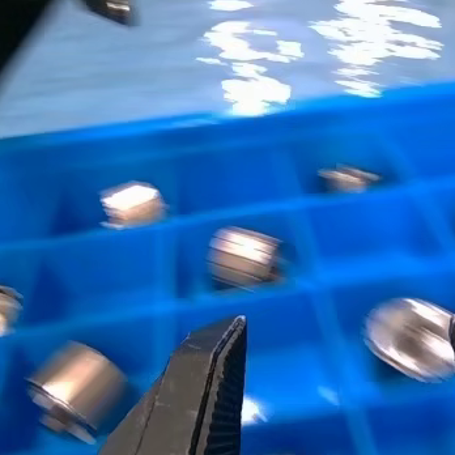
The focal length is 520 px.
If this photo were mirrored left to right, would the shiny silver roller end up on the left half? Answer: No
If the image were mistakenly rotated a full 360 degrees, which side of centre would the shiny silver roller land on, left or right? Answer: Left
